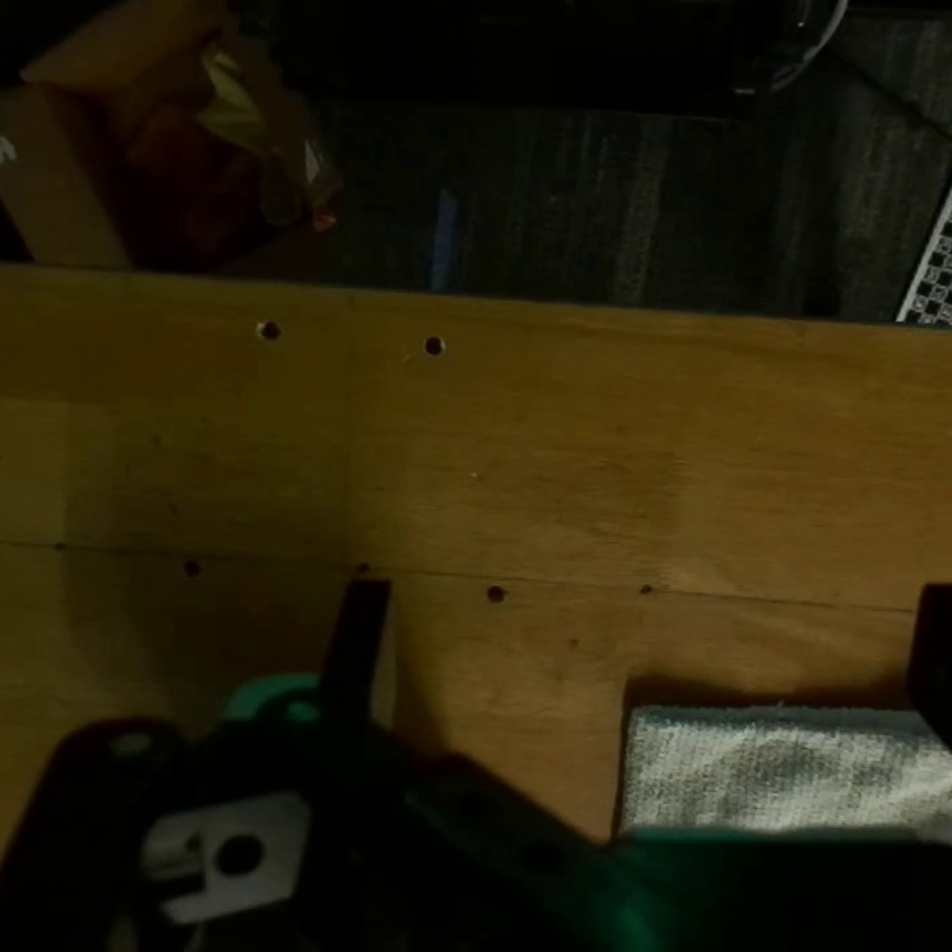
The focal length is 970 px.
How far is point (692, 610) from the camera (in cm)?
50.1
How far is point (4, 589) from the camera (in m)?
0.515
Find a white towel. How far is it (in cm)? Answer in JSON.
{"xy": [749, 768], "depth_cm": 51.4}
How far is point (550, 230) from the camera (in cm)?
135.9
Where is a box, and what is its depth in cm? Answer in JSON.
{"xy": [148, 147], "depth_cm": 129.4}
